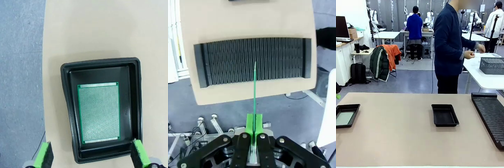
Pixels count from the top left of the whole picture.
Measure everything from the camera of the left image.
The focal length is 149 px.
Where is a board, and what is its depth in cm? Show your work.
Position in the image: (98, 113)
Endpoints: (79, 114), (119, 111)
Apparent size = √((119 − 79)² + (114 − 111)²) = 40 px
True size ≈ 7.8 cm
Depth = focal length × true size / apparent size = 149 × 7.8 / 40 = 29.1 cm
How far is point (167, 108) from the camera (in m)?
0.31
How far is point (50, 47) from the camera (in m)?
0.26
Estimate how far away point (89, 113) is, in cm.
28.5
